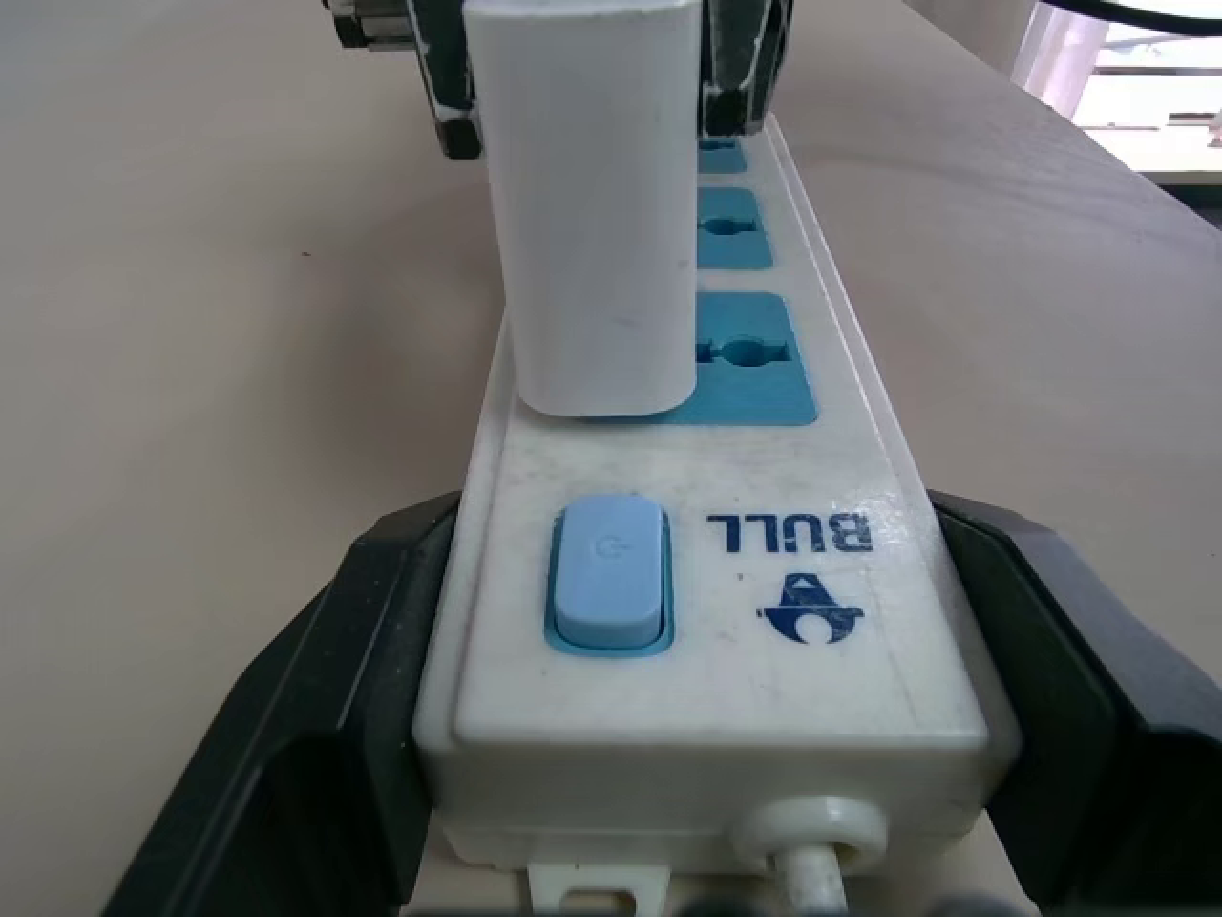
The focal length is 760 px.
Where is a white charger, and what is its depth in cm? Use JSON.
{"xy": [583, 201], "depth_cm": 7.6}
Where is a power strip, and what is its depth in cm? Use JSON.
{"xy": [724, 631], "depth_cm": 7.6}
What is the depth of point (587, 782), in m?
0.072
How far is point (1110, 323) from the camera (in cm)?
18.4
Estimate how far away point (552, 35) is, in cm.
6.6
